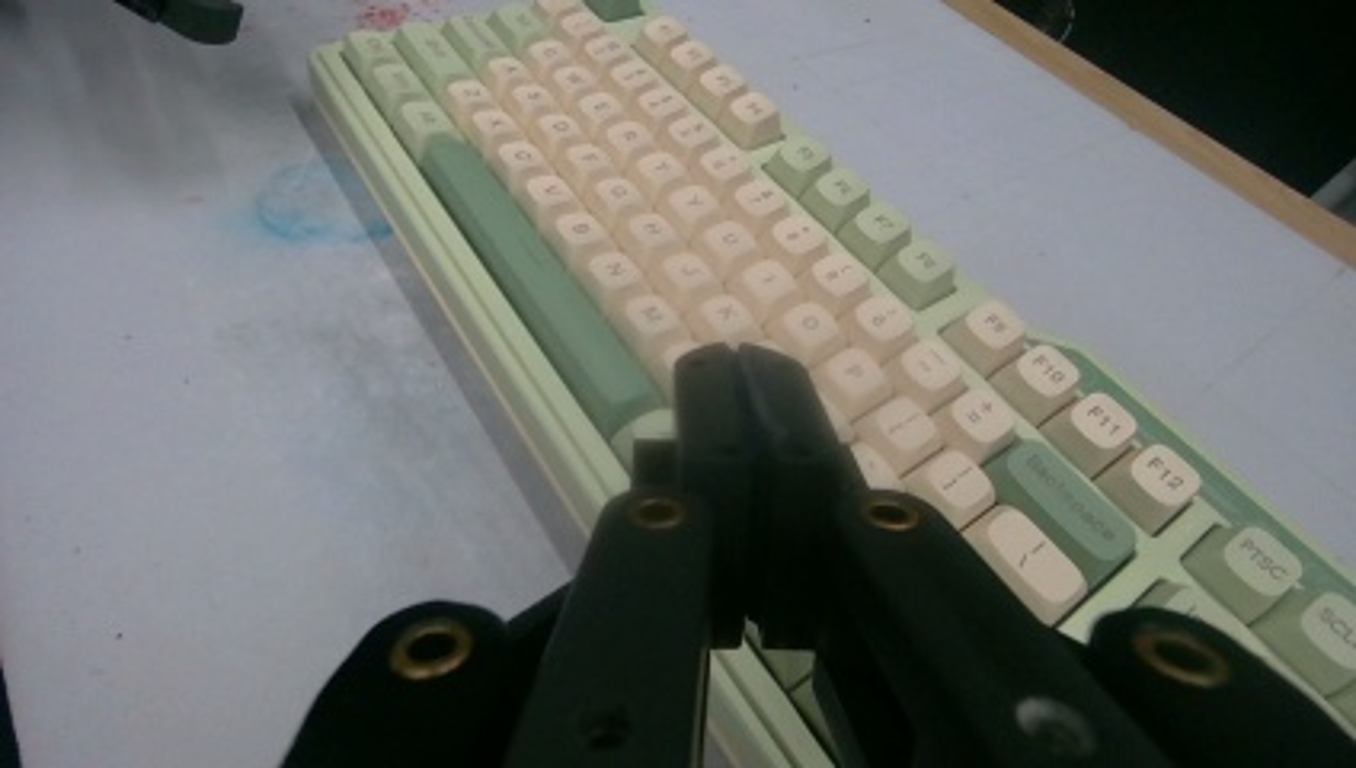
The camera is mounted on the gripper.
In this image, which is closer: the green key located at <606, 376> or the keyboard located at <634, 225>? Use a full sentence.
Looking at the green key located at <606, 376> and the keyboard located at <634, 225>, the camera sits closer to the green key.
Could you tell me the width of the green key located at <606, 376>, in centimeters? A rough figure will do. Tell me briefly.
The green key located at <606, 376> measures 2 cm across.
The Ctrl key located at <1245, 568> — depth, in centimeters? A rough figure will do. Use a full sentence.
The Ctrl key located at <1245, 568> sits 16 cm from the camera.
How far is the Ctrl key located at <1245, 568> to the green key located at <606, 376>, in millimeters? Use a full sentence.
The estimated distance from the green key located at <606, 376> to the Ctrl key located at <1245, 568> is 159 mm.
